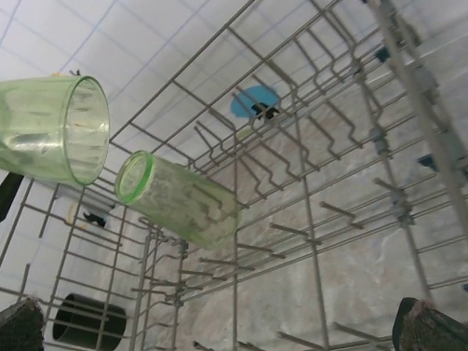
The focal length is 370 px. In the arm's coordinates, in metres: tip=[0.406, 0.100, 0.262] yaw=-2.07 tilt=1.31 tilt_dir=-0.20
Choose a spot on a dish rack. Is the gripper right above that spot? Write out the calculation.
Dish rack: pixel (357, 185)
Spot straight below the gripper: below the image
Gap right in the image ≈ -0.044 m
Gap up in the image ≈ 0.221 m
Image right, in the arm's axes = (cos(yaw), sin(yaw)) = (cos(-2.07), sin(-2.07)) = (-0.479, -0.878)
Image up, in the arm's axes = (-sin(yaw), cos(yaw)) = (0.878, -0.479)
Move = gap right × image right + gap up × image up = -0.044 × (-0.479, -0.878) + 0.221 × (0.878, -0.479) = (0.215, -0.067) m
Target = tip + move = (0.406, 0.100) + (0.215, -0.067) = (0.621, 0.033) m
Length of the move = √(0.215² + (-0.067)²) = 0.225 m
Lined up (within 0.02 m)? 0.225 ≥ 0.02, so no
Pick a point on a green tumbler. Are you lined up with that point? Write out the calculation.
Green tumbler: pixel (43, 130)
Spot straight below the gripper: below the image
Gap right in the image ≈ -0.122 m
Gap up in the image ≈ 0.151 m
Image right, in the arm's axes = (cos(yaw), sin(yaw)) = (cos(-2.07), sin(-2.07)) = (-0.479, -0.878)
Image up, in the arm's axes = (-sin(yaw), cos(yaw)) = (0.878, -0.479)
Move = gap right × image right + gap up × image up = -0.122 × (-0.479, -0.878) + 0.151 × (0.878, -0.479) = (0.191, 0.035) m
Target = tip + move = (0.406, 0.100) + (0.191, 0.035) = (0.597, 0.135) m
Length of the move = √(0.191² + 0.035²) = 0.194 m
Lined up (within 0.02 m)? 0.194 ≥ 0.02, so no
